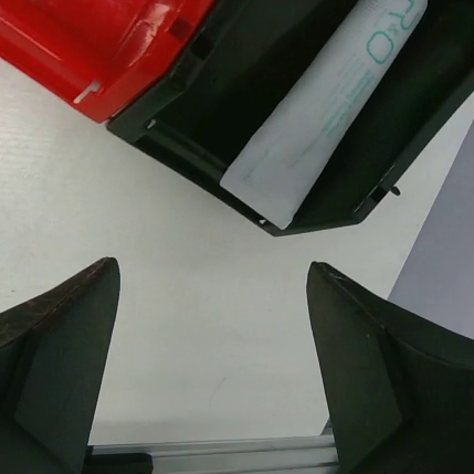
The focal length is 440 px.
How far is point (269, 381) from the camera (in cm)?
37.2
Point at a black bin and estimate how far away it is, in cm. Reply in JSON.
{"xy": [233, 61], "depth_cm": 24.1}
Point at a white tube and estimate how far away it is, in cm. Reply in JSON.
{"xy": [333, 83], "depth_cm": 22.0}
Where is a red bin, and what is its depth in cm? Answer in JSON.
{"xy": [90, 6], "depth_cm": 21.1}
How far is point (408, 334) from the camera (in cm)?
8.1
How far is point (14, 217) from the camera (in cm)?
25.2
